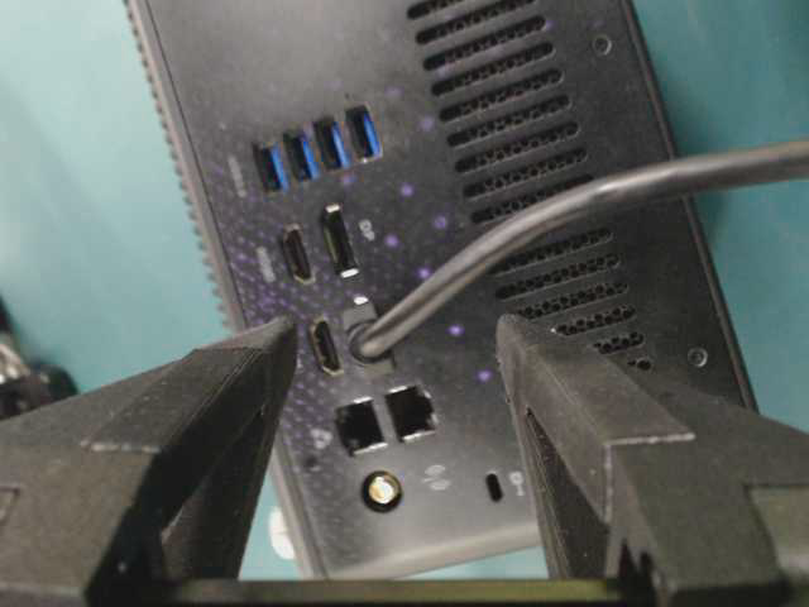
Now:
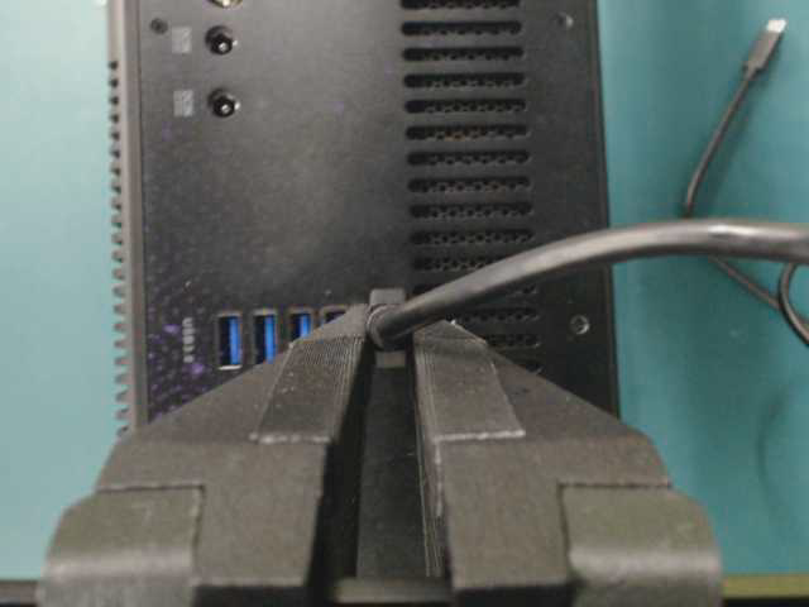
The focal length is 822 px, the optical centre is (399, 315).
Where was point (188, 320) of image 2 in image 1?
[233, 160]
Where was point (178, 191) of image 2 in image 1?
[192, 45]
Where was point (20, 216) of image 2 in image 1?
[161, 164]
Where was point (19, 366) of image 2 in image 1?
[197, 294]
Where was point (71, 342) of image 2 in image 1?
hidden
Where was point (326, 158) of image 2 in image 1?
out of view
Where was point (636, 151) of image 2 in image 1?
out of view
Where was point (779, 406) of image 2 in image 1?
out of view
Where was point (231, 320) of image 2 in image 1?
[270, 147]
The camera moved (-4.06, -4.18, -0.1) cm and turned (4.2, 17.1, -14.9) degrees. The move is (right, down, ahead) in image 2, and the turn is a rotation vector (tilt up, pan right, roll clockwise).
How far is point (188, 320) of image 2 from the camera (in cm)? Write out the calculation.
Match in image 1: (233, 160)
Lens distortion: small
With the camera's turn undone = (233, 160) rotated by (-4.2, -17.1, 14.9) degrees = (4, 134)
Parallax in y = 134 - 320 = -186 px
Pixels from centre = 134 - 315 = -181 px
Depth = (focal length * move down - pixels from centre * move ahead) / parallax = (822 * (-4.18) - (-181) * (-0.1)) / (-186) = (-3435.96 - 18.1) / (-186) = -3454.06 / (-186) = 18.6 cm
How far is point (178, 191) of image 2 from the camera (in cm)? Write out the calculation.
Match in image 1: (192, 45)
Lens distortion: small
With the camera's turn undone = (192, 45) rotated by (-4.2, -17.1, 14.9) degrees = (-6, 2)
Parallax in y = 2 - 191 = -189 px
Pixels from centre = 2 - 315 = -313 px
Depth = (focal length * move down - pixels from centre * move ahead) / parallax = (822 * (-4.18) - (-313) * (-0.1)) / (-189) = (-3435.96 - 31.3) / (-189) = -3467.26 / (-189) = 18.3 cm
